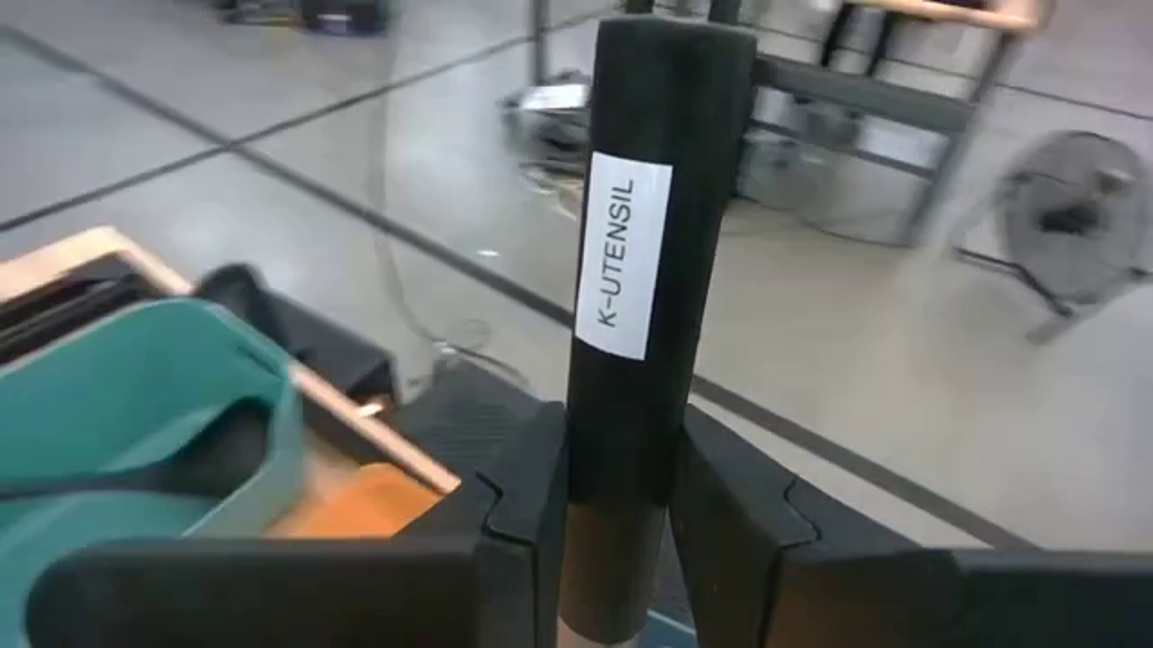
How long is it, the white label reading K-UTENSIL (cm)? 2.7 centimeters
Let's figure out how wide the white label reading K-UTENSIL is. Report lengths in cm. 1.1 centimeters
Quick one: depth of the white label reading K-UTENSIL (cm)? 7.7 centimeters
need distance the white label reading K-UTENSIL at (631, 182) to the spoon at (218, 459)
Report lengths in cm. 50.0 centimeters
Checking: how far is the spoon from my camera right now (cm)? 46.4 centimeters
